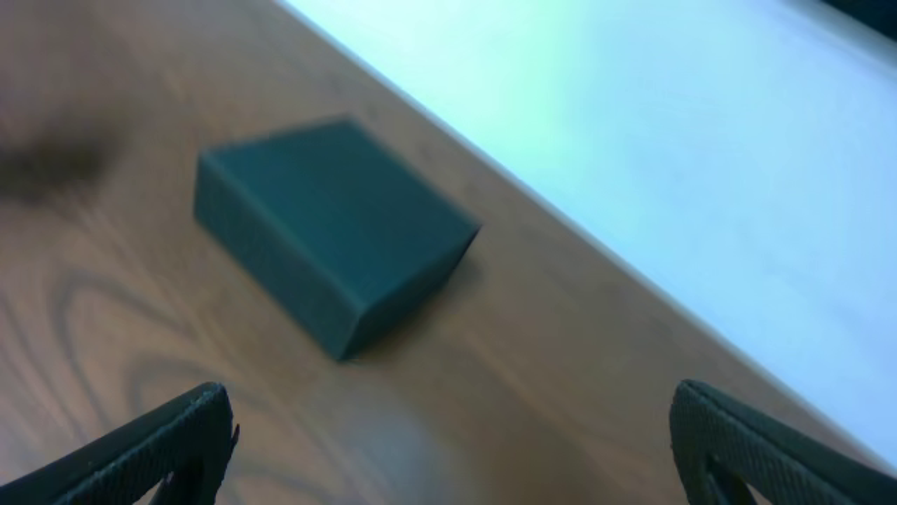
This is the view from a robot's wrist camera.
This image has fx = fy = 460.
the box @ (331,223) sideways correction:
96 mm to the left.
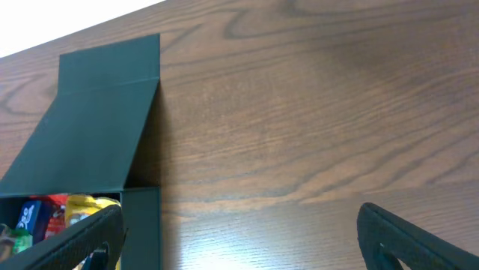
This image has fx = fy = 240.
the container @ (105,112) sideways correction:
198 mm to the left.
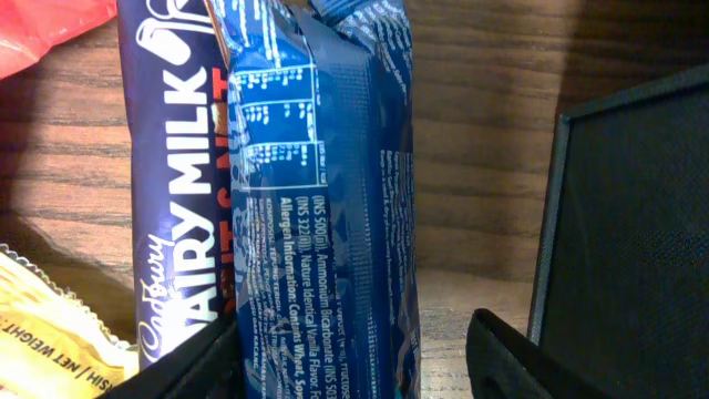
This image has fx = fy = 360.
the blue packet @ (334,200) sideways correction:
4 mm to the left.
